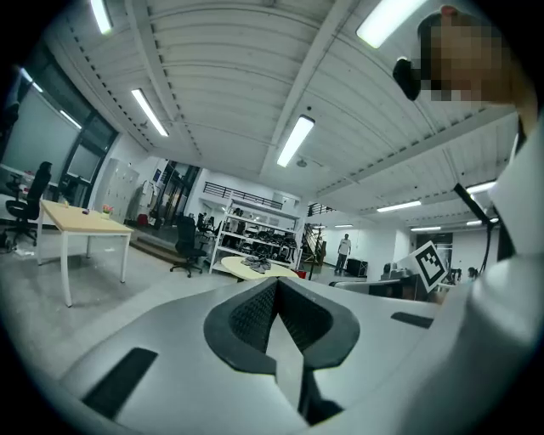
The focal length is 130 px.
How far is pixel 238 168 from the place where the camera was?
349.6 centimetres

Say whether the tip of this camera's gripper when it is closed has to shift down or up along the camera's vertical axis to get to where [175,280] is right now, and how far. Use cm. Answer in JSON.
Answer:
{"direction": "down", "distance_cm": 104.1}

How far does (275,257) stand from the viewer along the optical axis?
3105 mm

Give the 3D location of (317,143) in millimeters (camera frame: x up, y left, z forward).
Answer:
(1282, -762, 1995)

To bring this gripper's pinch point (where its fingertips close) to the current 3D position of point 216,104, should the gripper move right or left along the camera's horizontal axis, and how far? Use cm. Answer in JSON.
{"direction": "left", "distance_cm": 89.2}

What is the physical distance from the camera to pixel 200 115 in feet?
5.724

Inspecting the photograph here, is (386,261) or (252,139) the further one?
(386,261)

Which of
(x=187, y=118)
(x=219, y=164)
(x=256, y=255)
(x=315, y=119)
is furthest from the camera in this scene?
(x=219, y=164)

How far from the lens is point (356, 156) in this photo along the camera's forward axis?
1992mm

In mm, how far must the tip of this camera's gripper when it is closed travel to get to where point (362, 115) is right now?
2087

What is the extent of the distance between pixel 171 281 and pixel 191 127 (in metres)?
2.950

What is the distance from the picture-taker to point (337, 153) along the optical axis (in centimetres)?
208.5

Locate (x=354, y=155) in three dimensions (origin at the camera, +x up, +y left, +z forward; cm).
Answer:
(110.9, -147.6, 198.4)

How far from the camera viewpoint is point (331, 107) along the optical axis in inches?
49.83

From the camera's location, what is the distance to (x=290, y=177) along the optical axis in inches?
136.66

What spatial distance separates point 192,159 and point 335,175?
3.875 m

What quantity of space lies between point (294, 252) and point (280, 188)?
191.8 cm

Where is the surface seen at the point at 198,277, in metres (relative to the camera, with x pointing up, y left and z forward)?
(-1.212, 1.495, 2.212)

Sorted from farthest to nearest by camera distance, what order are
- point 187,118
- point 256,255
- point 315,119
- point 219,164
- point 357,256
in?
1. point 357,256
2. point 219,164
3. point 256,255
4. point 187,118
5. point 315,119

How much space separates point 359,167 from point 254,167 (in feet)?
8.481

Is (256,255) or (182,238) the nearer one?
(182,238)

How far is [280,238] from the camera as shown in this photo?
10.555ft

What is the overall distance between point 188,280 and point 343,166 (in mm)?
3753

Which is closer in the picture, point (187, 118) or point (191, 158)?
point (187, 118)

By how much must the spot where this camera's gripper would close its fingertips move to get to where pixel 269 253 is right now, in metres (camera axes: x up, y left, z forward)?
(-0.844, 0.118, 2.939)

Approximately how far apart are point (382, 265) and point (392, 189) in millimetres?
3261

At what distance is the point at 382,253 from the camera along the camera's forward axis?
4.074 m
